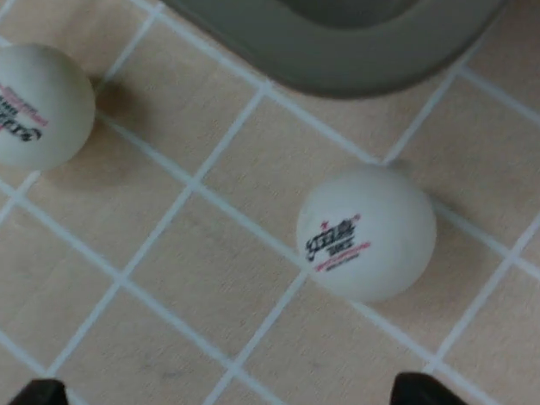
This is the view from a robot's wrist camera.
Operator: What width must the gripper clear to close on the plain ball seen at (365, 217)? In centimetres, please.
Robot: 3.8 cm.
